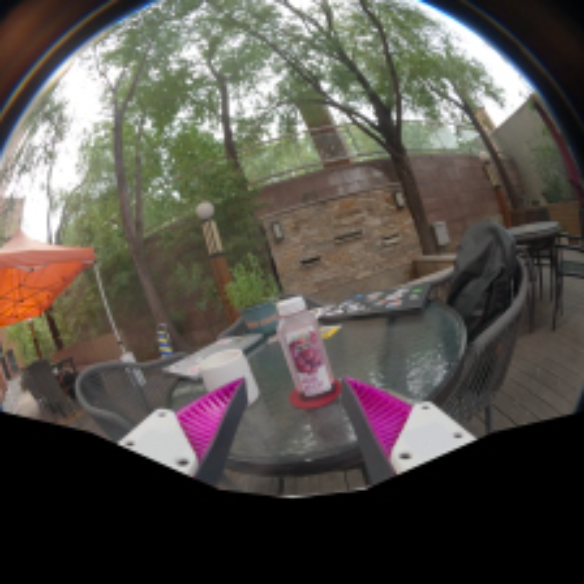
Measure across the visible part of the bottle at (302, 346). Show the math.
Actual size ≈ 5.4 cm
Edge pixels: (286, 352), (321, 341)
Apparent size = √((321 − 286)² + (352 − 341)²) = 37 px
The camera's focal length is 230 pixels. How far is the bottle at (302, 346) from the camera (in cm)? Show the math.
Depth = focal length × actual size ÷ apparent size = 230 × 5.4 ÷ 37 = 33.6 cm
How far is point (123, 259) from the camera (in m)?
2.829
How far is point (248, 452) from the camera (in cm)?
23.4
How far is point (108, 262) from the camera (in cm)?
277.8
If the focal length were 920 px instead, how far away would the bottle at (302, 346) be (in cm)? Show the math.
Depth = focal length × actual size ÷ apparent size = 920 × 5.4 ÷ 37 = 134.3 cm
